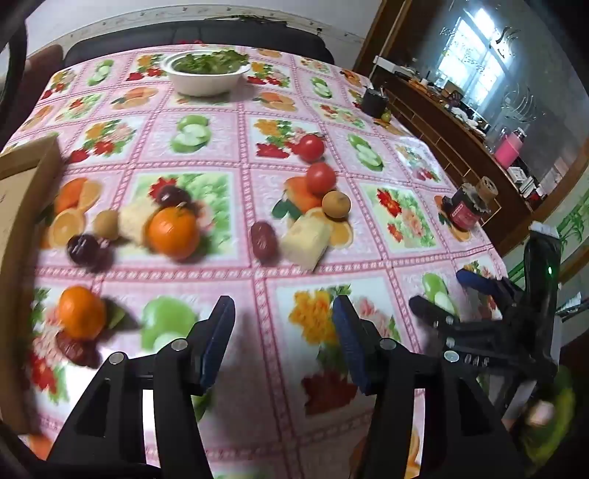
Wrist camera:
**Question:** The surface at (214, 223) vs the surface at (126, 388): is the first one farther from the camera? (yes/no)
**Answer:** Yes

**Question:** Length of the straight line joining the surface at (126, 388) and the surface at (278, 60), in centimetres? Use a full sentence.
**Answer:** As the crow flies, the surface at (126, 388) to the surface at (278, 60) is 58.8cm.

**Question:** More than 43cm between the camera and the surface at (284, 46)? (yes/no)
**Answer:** Yes

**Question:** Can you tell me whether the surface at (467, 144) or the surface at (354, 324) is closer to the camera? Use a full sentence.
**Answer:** Checking the surface at (467, 144) against the surface at (354, 324), the one with less depth is the surface at (354, 324).

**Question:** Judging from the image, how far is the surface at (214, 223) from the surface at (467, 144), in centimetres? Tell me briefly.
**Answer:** Straight-line distance, the surface at (214, 223) to the surface at (467, 144): 97.5cm.

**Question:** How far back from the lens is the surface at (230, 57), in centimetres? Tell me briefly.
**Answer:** The surface at (230, 57) lies at roughly 26.5cm from the camera.

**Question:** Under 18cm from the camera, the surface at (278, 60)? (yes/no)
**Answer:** No

